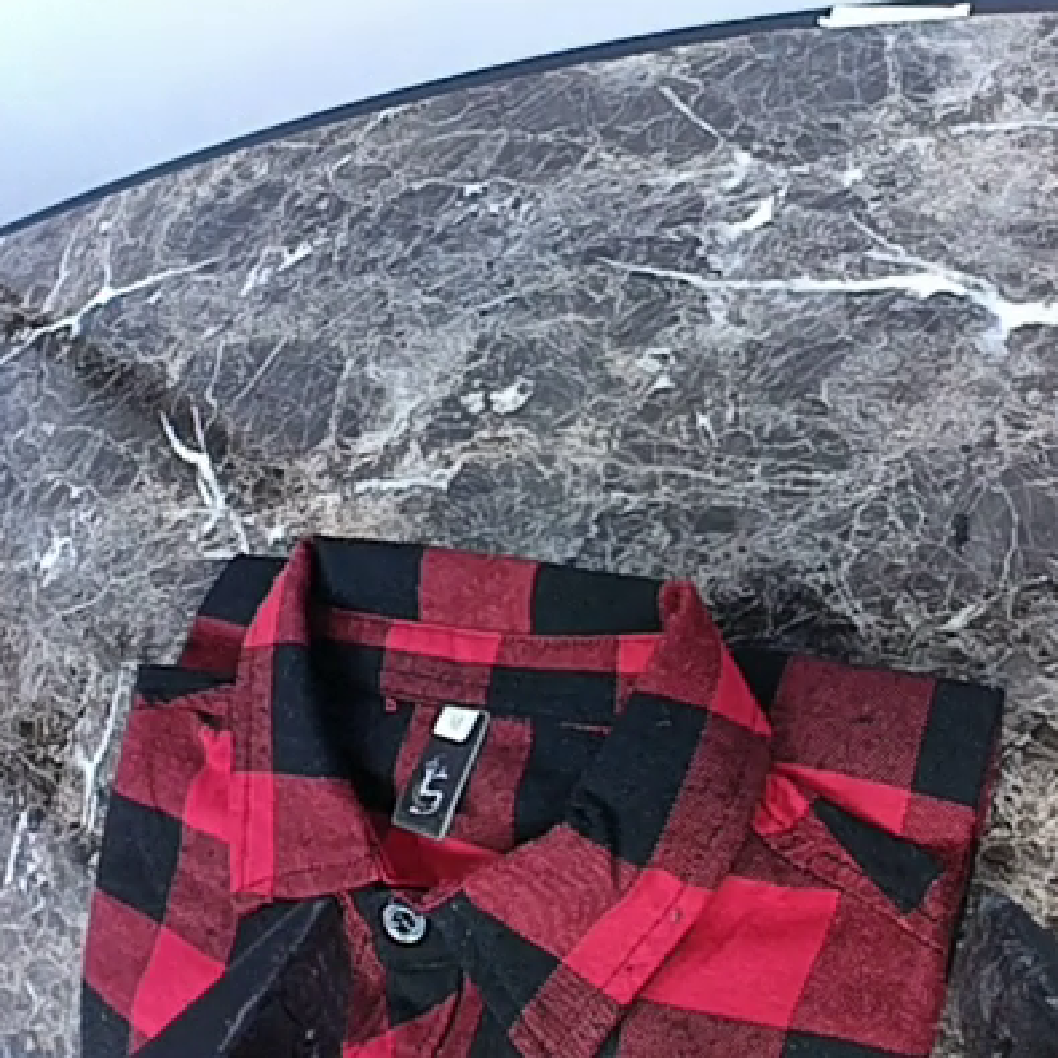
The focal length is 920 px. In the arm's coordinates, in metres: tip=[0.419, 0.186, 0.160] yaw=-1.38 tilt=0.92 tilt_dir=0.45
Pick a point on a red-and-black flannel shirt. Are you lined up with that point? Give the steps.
Red-and-black flannel shirt: pixel (689, 893)
Going straight down, the gripper lands at: (825, 910)
Offset right in the image ≈ -0.029 m
Offset up in the image ≈ 0.006 m
Image right, in the arm's axes = (cos(yaw), sin(yaw)) = (cos(-1.38), sin(-1.38)) = (0.190, -0.982)
Image up, in the arm's axes = (-sin(yaw), cos(yaw)) = (0.982, 0.190)
Move = offset right · image right + offset up · image up = -0.029 · (0.190, -0.982) + 0.006 · (0.982, 0.190) = (0.000, 0.030) m
Goal = tip + move = (0.419, 0.186) + (0.000, 0.030) = (0.419, 0.216) m
Length of the move = √(0.000² + 0.030²) = 0.030 m
Lined up (within 0.02 m)? 0.030 ≥ 0.02, so no
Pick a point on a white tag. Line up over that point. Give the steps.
White tag: pixel (456, 724)
Going straight down, the gripper lands at: (825, 910)
Offset right in the image ≈ -0.096 m
Offset up in the image ≈ 0.050 m
Image right, in the arm's axes = (cos(yaw), sin(yaw)) = (cos(-1.38), sin(-1.38)) = (0.190, -0.982)
Image up, in the arm's axes = (-sin(yaw), cos(yaw)) = (0.982, 0.190)
Move = offset right · image right + offset up · image up = -0.096 · (0.190, -0.982) + 0.050 · (0.982, 0.190) = (0.031, 0.104) m
Goal = tip + move = (0.419, 0.186) + (0.031, 0.104) = (0.450, 0.290) m
Length of the move = √(0.031² + 0.104²) = 0.109 m
Lined up already (within 0.02 m)? 0.109 ≥ 0.02, so no
